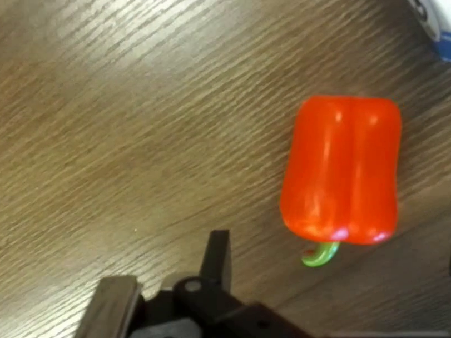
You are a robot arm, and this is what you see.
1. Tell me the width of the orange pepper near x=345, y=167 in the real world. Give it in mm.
roughly 47 mm
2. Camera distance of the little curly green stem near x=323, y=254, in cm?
roughly 21.1 cm
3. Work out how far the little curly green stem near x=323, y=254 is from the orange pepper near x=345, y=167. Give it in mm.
roughly 60 mm
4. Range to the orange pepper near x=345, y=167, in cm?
roughly 16.8 cm
